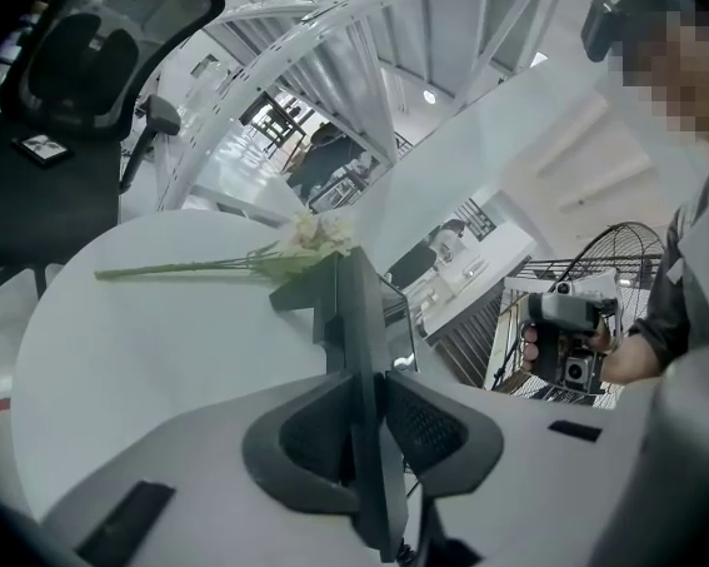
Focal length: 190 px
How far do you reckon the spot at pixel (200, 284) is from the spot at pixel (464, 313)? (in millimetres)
About 2640 millimetres

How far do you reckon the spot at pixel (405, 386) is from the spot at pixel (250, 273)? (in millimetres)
About 184 millimetres

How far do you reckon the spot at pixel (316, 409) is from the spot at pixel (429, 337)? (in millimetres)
About 2503 millimetres

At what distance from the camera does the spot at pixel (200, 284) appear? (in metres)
About 0.138 metres

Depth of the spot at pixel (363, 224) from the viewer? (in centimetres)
About 58.4 centimetres

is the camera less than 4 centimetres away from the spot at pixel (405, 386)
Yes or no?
No

